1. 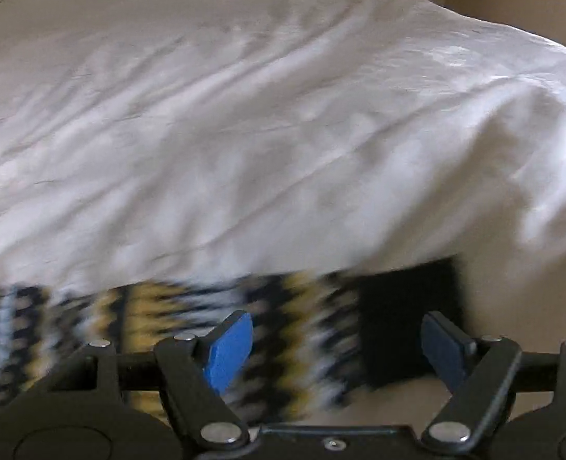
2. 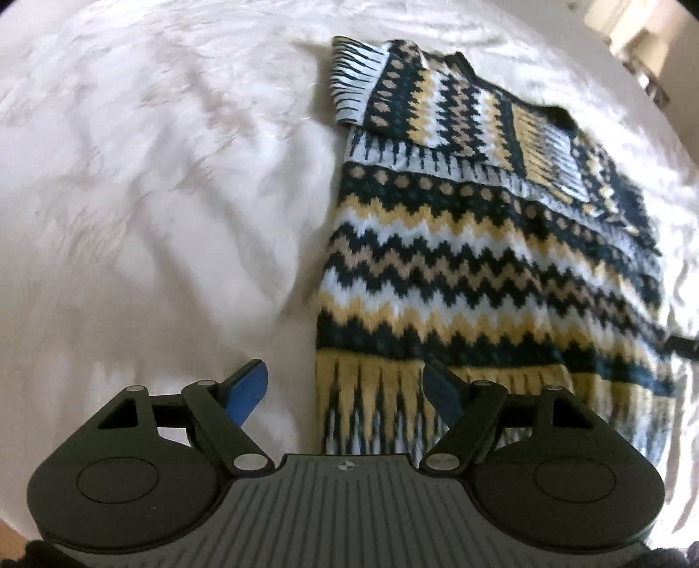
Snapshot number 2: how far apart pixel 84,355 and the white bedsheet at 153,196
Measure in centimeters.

Around 11.1 centimeters

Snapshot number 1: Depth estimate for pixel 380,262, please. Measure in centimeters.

Around 21.0 centimeters

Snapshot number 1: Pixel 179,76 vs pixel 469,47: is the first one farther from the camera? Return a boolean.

True

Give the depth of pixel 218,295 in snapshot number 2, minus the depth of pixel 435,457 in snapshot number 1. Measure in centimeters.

12.2 centimeters

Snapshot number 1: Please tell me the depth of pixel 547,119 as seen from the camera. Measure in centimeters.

Around 20.8 centimeters

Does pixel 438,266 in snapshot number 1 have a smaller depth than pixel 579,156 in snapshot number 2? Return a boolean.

True

